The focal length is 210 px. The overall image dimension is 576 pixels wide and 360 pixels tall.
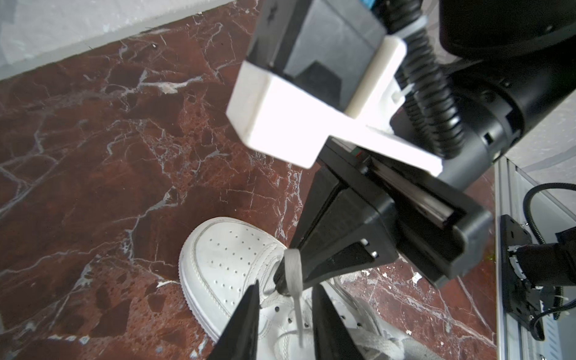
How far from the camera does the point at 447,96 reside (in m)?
0.076

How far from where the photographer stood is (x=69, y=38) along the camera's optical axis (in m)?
0.283

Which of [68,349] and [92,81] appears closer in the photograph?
[68,349]

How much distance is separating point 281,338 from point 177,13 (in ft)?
1.617

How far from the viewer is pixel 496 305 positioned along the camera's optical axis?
0.345 meters

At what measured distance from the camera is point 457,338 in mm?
295

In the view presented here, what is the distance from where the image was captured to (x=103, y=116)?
0.814 feet

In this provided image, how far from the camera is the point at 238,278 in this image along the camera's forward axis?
0.177m

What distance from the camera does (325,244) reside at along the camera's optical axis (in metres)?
0.112

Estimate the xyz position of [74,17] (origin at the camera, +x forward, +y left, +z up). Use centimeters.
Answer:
(27.7, 29.2, 20.9)

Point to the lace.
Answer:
(293, 275)

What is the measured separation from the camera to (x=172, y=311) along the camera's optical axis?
0.199 m

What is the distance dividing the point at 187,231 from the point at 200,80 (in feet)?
0.723

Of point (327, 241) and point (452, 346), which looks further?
point (452, 346)

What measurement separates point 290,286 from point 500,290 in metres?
0.454

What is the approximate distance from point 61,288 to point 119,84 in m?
0.228

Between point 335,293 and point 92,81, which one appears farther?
point 92,81

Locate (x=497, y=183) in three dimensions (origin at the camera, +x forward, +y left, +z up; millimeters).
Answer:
(502, -505, -8)
